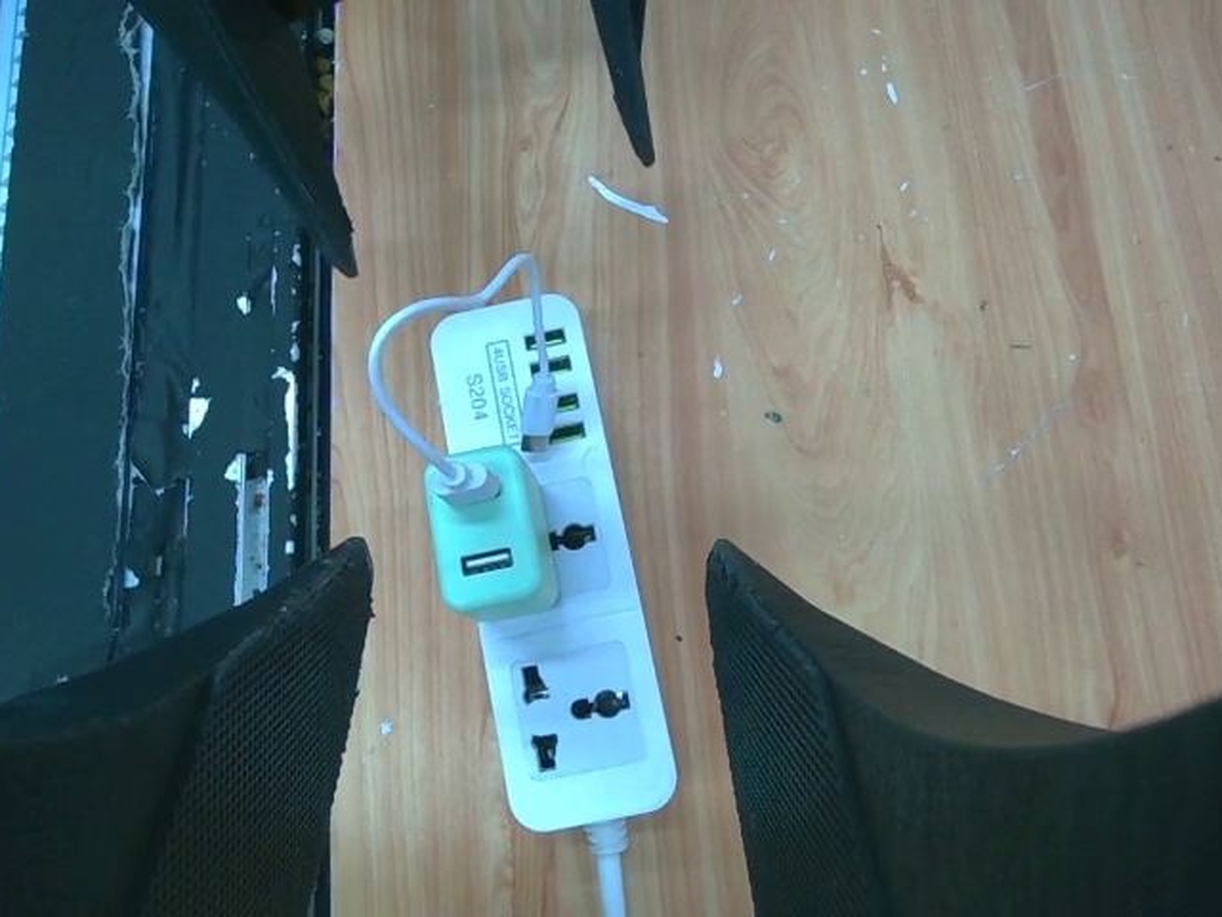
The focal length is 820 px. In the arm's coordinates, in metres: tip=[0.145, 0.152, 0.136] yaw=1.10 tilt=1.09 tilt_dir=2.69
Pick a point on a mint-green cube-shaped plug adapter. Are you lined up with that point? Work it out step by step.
Mint-green cube-shaped plug adapter: pixel (489, 535)
Going straight down, the gripper lands at: (553, 584)
Error right in the image ≈ -0.016 m
Error up in the image ≈ 0.011 m
Image right, in the arm's axes = (cos(yaw), sin(yaw)) = (cos(1.10), sin(1.10)) = (0.454, 0.891)
Image up, in the arm's axes = (-sin(yaw), cos(yaw)) = (-0.891, 0.454)
Move = error right · image right + error up · image up = -0.016 · (0.454, 0.891) + 0.011 · (-0.891, 0.454) = (-0.017, -0.009) m
Goal = tip + move = (0.145, 0.152) + (-0.017, -0.009) = (0.128, 0.143) m
Distance to move = √((-0.017)² + (-0.009)²) = 0.019 m
Lined up (within 0.02 m)? 0.019 < 0.02, so yes
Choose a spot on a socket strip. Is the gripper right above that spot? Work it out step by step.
Socket strip: pixel (590, 768)
Going straight down, the gripper lands at: (553, 584)
Error right in the image ≈ 0.009 m
Error up in the image ≈ -0.049 m
Image right, in the arm's axes = (cos(yaw), sin(yaw)) = (cos(1.10), sin(1.10)) = (0.454, 0.891)
Image up, in the arm's axes = (-sin(yaw), cos(yaw)) = (-0.891, 0.454)
Move = error right · image right + error up · image up = 0.009 · (0.454, 0.891) + (-0.049) · (-0.891, 0.454) = (0.048, -0.014) m
Goal = tip + move = (0.145, 0.152) + (0.048, -0.014) = (0.193, 0.138) m
Distance to move = √(0.048² + (-0.014)²) = 0.050 m
Lined up (within 0.02 m)? 0.050 ≥ 0.02, so no
